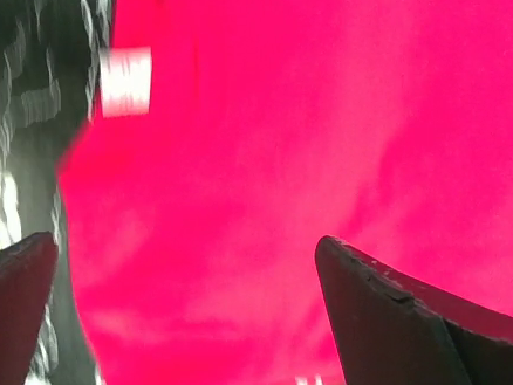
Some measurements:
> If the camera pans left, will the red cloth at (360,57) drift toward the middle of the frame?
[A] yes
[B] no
B
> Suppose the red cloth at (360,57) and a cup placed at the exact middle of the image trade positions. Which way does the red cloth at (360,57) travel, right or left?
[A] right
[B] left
B
